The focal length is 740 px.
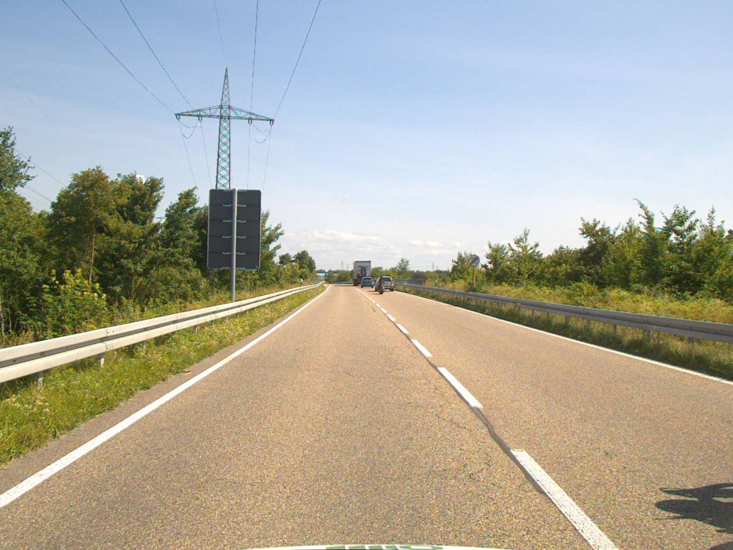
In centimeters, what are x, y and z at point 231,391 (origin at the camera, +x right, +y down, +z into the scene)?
(-178, 146, 972)

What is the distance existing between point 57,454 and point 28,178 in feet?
77.8

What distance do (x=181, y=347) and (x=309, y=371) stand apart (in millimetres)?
2680

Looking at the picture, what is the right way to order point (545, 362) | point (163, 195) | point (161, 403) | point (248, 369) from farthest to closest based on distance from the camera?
point (163, 195), point (545, 362), point (248, 369), point (161, 403)

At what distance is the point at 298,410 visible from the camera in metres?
8.36

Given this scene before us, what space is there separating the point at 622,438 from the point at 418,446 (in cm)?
203

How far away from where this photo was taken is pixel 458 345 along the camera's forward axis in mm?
16885

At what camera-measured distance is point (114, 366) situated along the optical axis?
9.60m

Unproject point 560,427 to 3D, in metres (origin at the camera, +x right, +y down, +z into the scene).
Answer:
(2.01, 1.50, 7.70)

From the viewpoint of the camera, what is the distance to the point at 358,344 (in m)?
16.8

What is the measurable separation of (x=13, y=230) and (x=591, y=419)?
66.9 feet

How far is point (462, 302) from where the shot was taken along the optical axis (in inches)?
1535

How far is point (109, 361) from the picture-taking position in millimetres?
10027

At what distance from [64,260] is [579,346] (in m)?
24.7

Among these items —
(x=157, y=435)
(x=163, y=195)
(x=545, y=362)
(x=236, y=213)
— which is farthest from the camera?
(x=163, y=195)

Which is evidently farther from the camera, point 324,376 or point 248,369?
point 248,369

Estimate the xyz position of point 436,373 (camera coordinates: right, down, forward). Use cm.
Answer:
(113, 151, 1195)

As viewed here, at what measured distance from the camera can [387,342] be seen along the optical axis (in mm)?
17505

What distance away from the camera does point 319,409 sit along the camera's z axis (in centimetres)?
844

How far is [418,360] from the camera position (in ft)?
45.3

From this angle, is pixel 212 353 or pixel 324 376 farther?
pixel 212 353

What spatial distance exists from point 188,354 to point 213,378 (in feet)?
5.27

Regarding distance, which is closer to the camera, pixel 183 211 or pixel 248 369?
pixel 248 369
